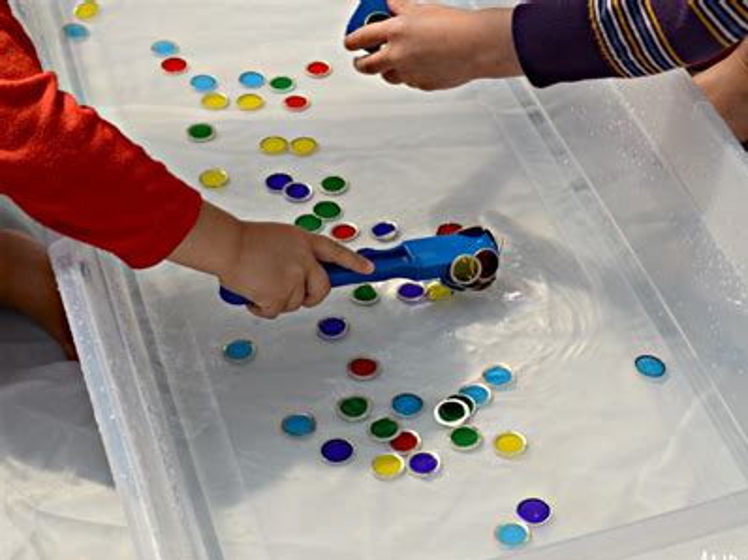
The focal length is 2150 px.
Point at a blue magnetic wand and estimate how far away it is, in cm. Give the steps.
Pixel: (420, 262)
Edges: (220, 292), (498, 250)
Size in pixels = √((498 − 220)² + (292 − 250)²) = 281 px
Real size ≈ 18.0 cm
Distance from the camera = focal length × real size / size in pixels = 2150 × 18.0 / 281 = 137.7 cm
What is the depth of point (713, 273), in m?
1.404
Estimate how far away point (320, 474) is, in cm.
129.6
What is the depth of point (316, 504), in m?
1.281
